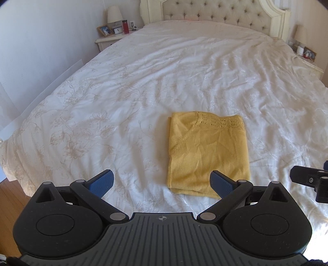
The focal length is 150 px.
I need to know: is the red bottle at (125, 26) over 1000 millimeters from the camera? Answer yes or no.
yes

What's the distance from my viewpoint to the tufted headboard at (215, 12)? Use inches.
Roughly 47.8 inches from the viewpoint.

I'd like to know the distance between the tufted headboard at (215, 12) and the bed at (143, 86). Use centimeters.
My estimate is 153.5 centimeters.

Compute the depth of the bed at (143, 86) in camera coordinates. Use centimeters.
56.9 centimeters or so.

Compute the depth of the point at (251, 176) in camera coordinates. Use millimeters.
Looks like 320 millimeters.

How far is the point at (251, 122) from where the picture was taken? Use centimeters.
The depth is 42.6 centimeters.

